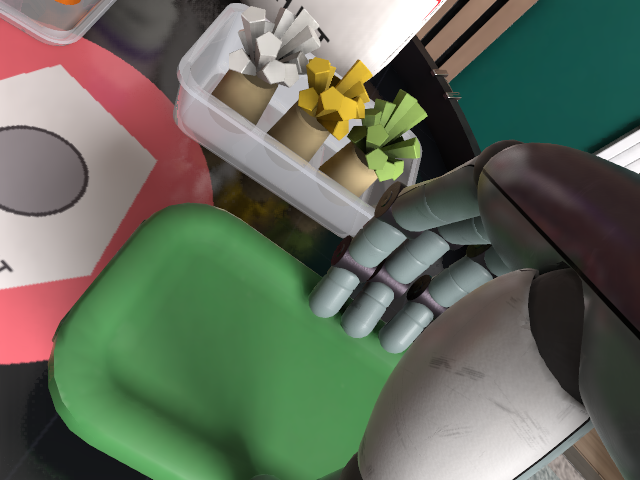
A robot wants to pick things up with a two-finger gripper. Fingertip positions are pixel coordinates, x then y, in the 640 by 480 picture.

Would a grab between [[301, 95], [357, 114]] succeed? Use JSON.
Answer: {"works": true}

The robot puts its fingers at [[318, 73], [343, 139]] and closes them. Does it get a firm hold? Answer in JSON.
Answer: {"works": false, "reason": "blocked"}

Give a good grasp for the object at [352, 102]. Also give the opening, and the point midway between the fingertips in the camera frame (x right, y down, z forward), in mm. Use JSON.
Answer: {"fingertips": [[298, 121], [361, 103]], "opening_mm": 53, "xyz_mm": [7, -70, 272]}

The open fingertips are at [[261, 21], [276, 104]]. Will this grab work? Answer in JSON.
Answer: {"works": false, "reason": "blocked"}

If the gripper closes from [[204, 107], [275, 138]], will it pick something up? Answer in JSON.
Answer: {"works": false, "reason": "misses"}

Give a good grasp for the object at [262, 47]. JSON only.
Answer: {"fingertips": [[236, 44], [298, 76]]}

